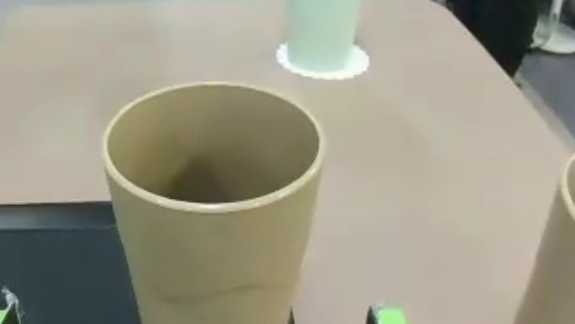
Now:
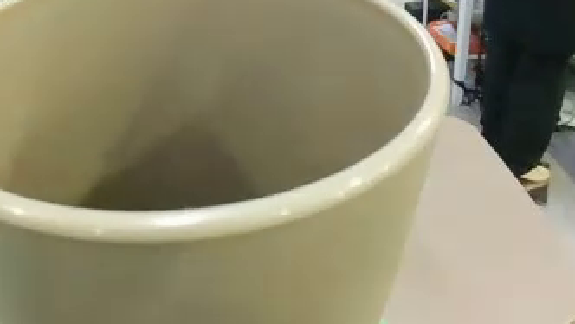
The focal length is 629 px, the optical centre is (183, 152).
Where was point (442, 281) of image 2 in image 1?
[416, 153]
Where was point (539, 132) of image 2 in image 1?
[512, 49]
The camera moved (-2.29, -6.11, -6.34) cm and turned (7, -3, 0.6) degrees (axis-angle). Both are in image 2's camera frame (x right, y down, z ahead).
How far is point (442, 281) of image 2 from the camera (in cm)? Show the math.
Match in image 1: (416, 153)
Lens distortion: too large to triangulate
Depth by eye ≈ 54.5 cm
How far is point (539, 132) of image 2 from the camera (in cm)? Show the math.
Match in image 1: (512, 49)
Lens distortion: too large to triangulate
Depth by eye ≈ 205.8 cm
